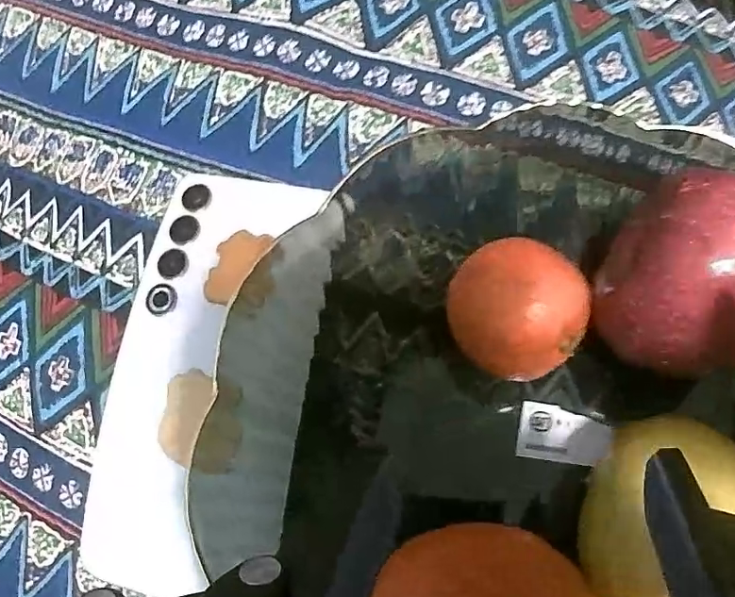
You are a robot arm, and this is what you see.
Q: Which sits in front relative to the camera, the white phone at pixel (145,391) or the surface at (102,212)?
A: The white phone at pixel (145,391)
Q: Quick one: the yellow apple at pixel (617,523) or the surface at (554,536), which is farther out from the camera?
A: The surface at (554,536)
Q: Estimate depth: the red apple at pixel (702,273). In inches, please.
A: 5.5 inches
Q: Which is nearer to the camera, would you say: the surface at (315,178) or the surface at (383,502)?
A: The surface at (383,502)
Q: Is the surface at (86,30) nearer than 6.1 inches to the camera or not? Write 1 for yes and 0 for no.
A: 0
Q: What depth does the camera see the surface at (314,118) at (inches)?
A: 9.5 inches
